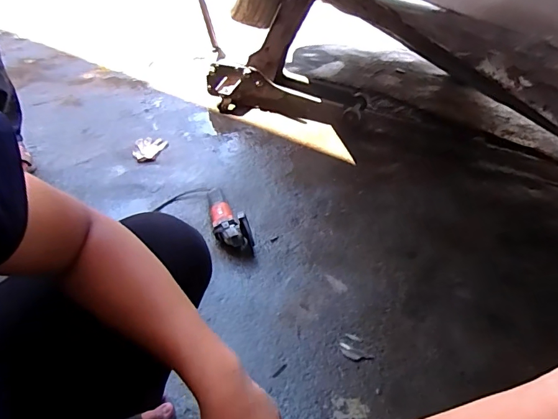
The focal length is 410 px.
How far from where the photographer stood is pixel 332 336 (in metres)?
0.940

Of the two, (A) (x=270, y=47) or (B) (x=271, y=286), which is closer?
(B) (x=271, y=286)

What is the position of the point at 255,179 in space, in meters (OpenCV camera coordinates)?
(-0.083, -0.105, 1.433)

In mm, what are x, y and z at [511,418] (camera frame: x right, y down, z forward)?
(142, 127, 250)

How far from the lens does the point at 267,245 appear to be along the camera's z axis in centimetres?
116.8

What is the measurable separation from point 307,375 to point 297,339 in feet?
0.289

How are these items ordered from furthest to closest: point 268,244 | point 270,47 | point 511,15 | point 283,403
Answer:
point 270,47 > point 268,244 > point 283,403 > point 511,15

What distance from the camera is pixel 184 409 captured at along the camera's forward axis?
78.4 centimetres

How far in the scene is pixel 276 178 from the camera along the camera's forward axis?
4.734 feet

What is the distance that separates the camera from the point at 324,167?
152.0 cm

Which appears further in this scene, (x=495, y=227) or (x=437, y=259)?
(x=495, y=227)

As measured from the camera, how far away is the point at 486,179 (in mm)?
1503

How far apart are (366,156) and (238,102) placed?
68.1 cm

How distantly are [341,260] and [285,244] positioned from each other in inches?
6.54

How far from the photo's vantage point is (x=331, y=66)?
2612mm

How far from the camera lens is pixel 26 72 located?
2.224 m

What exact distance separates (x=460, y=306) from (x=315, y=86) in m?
1.337

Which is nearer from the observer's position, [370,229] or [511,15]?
[511,15]

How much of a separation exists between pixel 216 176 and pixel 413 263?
709 millimetres

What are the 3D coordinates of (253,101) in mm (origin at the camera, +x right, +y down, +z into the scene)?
(-116, -496, 1895)

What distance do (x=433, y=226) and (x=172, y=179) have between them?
2.796 ft

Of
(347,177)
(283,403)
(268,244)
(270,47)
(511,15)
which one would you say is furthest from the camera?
(270,47)

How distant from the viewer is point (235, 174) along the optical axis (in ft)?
4.754
